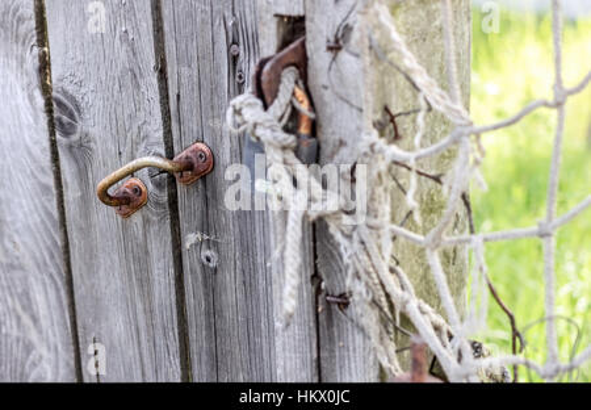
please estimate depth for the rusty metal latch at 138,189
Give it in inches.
around 42.3 inches
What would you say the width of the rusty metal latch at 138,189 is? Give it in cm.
around 4.0 centimetres
